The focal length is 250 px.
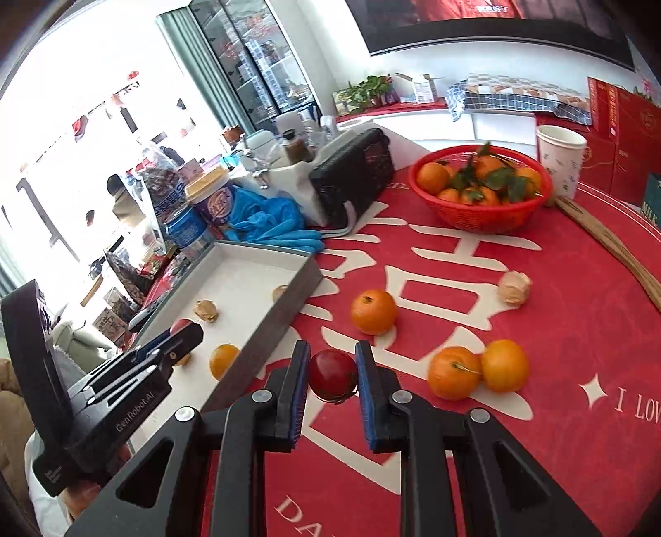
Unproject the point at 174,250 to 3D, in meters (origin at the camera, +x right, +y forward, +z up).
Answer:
(-0.364, 0.499, 0.074)

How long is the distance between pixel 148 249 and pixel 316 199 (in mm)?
476

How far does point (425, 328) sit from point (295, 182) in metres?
0.224

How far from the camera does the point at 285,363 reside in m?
0.217

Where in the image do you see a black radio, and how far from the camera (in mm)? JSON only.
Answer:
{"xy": [351, 176], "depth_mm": 293}

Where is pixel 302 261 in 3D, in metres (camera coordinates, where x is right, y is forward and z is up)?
(-0.033, 0.273, 0.023)

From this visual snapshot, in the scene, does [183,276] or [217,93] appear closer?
[183,276]

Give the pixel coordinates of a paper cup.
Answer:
[560, 159]

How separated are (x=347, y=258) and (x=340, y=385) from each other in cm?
19.6

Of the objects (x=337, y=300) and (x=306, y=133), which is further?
(x=306, y=133)

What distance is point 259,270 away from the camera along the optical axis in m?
0.324

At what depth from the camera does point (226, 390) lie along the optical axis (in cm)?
18.8

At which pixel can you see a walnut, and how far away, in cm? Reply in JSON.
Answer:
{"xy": [514, 287], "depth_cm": 15.6}

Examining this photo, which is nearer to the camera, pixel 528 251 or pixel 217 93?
pixel 528 251

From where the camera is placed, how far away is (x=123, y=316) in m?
0.501

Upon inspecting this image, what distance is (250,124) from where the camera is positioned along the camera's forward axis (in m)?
2.102

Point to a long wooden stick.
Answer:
(612,248)

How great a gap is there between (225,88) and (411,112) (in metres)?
1.787

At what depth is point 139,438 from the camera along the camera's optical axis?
0.625 ft

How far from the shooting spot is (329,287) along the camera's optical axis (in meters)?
0.263

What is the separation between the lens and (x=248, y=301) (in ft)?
0.951
